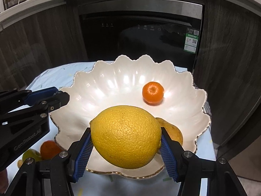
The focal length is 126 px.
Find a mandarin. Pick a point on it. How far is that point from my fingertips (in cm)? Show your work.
Where the fingertips would meet: pixel (126, 131), depth ≈ 12.9 cm
Mandarin: pixel (152, 92), depth ≈ 25.3 cm
Forward = object depth − fingertip depth = 25.3 − 12.9 = 12.4 cm
Right of the fingertips ≈ 5.5 cm
Down from the fingertips ≈ -4.4 cm
Distance = √(forward² + right² + down²) = √(12.4² + 5.5² + (-4.4)²) = 14.3 cm
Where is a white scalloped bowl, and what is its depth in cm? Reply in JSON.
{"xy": [103, 86], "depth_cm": 30.7}
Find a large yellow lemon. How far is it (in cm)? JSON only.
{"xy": [125, 136], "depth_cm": 8.1}
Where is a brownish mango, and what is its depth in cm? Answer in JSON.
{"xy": [174, 133], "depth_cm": 16.5}
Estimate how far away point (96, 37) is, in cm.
58.6
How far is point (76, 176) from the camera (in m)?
0.062
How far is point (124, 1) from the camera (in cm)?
38.0
